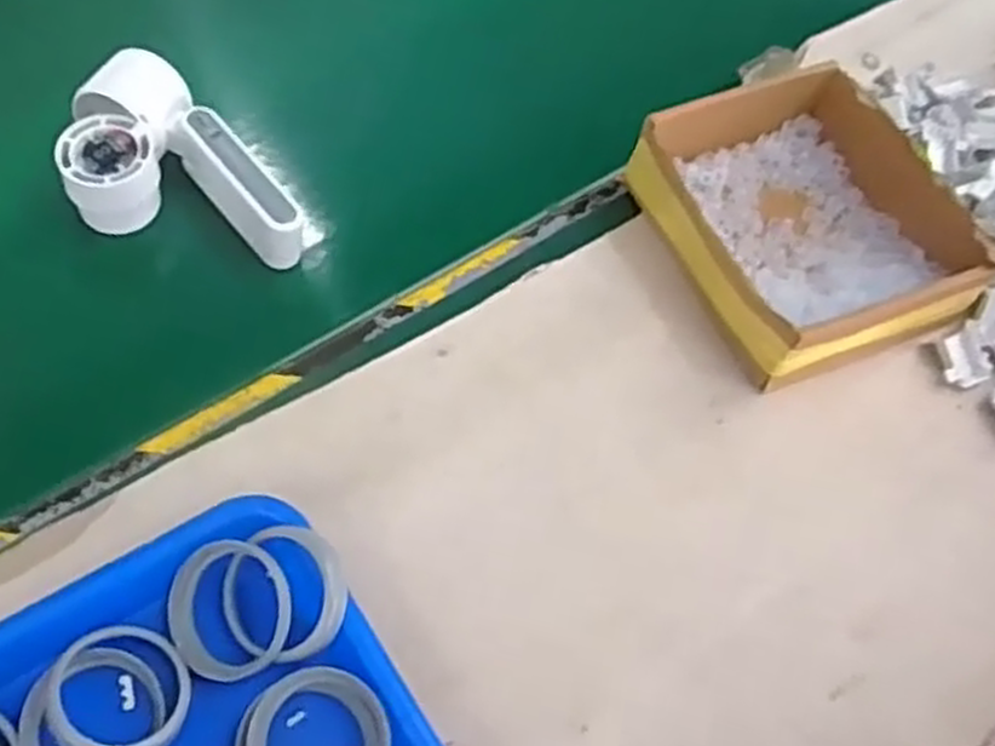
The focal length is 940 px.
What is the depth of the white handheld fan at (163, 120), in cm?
53.6
